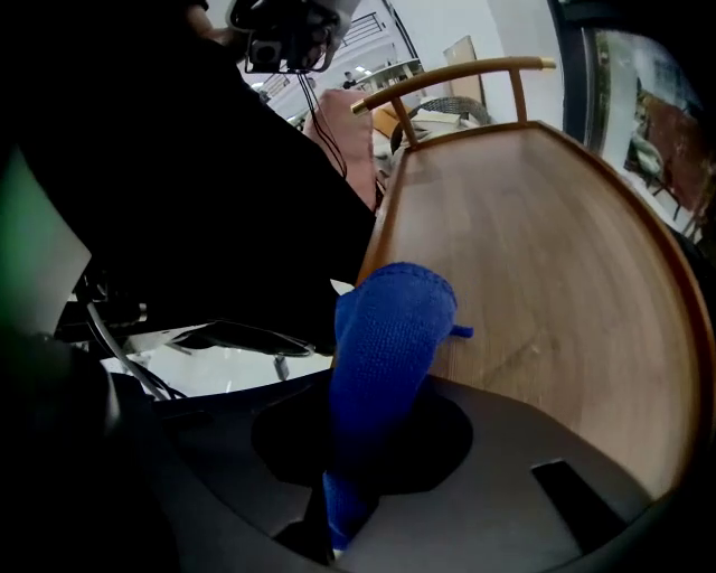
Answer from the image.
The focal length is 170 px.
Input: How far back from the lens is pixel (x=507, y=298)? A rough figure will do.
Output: 94 mm
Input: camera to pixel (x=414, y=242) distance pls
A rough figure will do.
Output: 162 mm
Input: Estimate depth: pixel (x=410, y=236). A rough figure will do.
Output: 169 mm
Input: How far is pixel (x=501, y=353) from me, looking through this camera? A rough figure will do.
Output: 81 mm
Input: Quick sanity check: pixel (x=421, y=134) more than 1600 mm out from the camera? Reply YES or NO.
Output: NO
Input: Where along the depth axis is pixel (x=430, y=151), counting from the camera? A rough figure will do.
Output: 261 mm
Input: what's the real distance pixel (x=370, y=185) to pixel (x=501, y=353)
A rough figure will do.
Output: 824 mm
